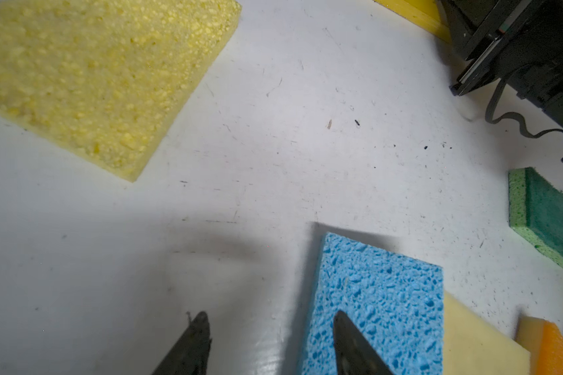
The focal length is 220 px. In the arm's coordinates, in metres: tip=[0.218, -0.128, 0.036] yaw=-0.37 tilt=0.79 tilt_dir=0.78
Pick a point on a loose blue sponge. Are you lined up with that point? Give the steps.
Loose blue sponge: pixel (376, 302)
Where the gripper would land, going straight down: (246, 307)
Offset right in the picture ~ 0.070 m
Offset up in the picture ~ 0.001 m
Picture right, in the arm's axes = (cos(yaw), sin(yaw)) = (cos(-0.37), sin(-0.37)) = (0.932, -0.362)
Picture up, in the arm's axes = (-sin(yaw), cos(yaw)) = (0.362, 0.932)
Move = offset right * picture right + offset up * picture up = 0.070 * (0.932, -0.362) + 0.001 * (0.362, 0.932) = (0.066, -0.024) m
New position = tip + move = (0.218, -0.128) + (0.066, -0.024) = (0.284, -0.152) m
Distance to move = sqrt(0.066**2 + (-0.024)**2) = 0.070 m
Lined up (within 0.02 m)? 0.070 >= 0.02, so no
